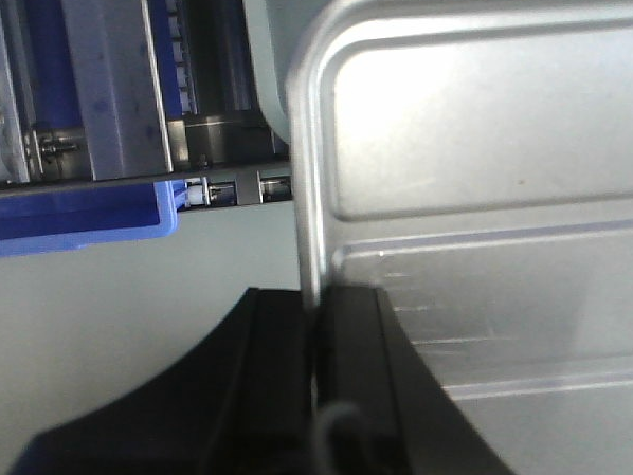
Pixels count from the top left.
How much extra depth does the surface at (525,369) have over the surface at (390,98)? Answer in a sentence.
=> The surface at (525,369) is farther from the camera than the surface at (390,98) by 2.9 centimeters.
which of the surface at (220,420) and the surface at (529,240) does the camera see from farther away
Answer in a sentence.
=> As for the surface at (220,420) and the surface at (529,240), the farther away is the surface at (529,240).
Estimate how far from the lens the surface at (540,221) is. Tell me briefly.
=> The depth of the surface at (540,221) is 12.8 centimeters.
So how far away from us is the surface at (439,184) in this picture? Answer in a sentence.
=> The surface at (439,184) has a depth from the camera of 12.1 centimeters.
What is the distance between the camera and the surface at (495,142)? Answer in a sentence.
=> The distance between the lens and the surface at (495,142) is 12.0 centimeters.
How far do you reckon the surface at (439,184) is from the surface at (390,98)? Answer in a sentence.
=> The estimated distance from the surface at (390,98) to the surface at (439,184) is 2.3 centimeters.
